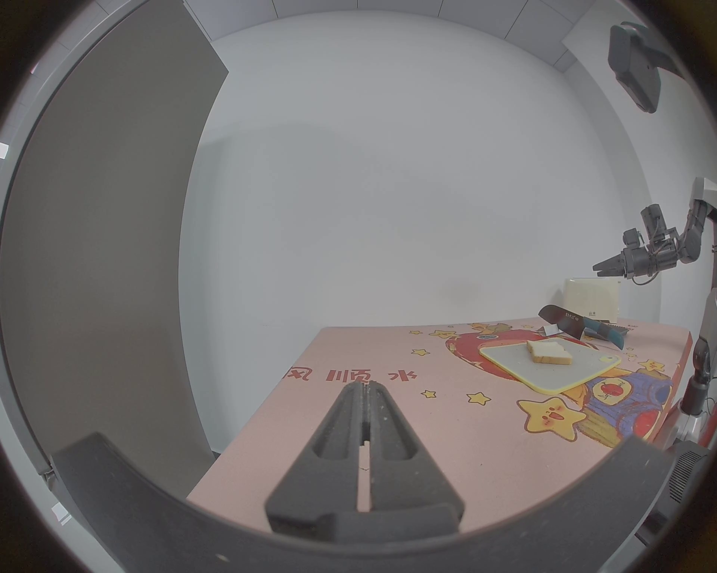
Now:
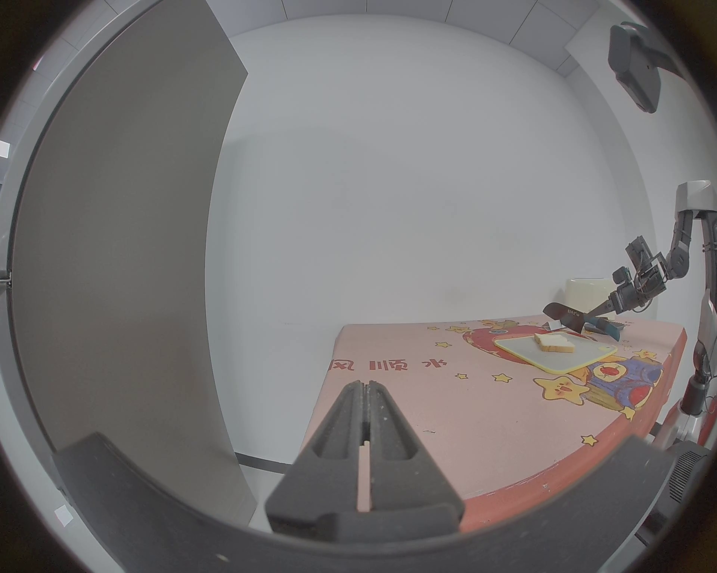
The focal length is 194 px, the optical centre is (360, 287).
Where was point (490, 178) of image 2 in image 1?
[481, 171]
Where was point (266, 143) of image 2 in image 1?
[249, 140]
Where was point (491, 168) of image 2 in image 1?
[483, 161]
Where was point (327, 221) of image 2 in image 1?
[306, 218]
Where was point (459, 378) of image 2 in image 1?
[425, 396]
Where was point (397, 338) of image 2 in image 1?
[371, 344]
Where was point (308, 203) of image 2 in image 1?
[287, 200]
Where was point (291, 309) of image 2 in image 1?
[269, 310]
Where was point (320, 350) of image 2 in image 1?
[298, 353]
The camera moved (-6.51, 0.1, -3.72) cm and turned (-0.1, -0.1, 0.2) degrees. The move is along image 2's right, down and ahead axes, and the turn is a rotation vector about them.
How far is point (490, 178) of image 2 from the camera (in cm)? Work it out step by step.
Match in image 1: (481, 171)
Lens distortion: too large to triangulate
Depth ~ 63.6 cm
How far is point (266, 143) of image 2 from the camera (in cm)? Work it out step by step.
Match in image 1: (249, 140)
Lens distortion: too large to triangulate
Depth ~ 63.5 cm
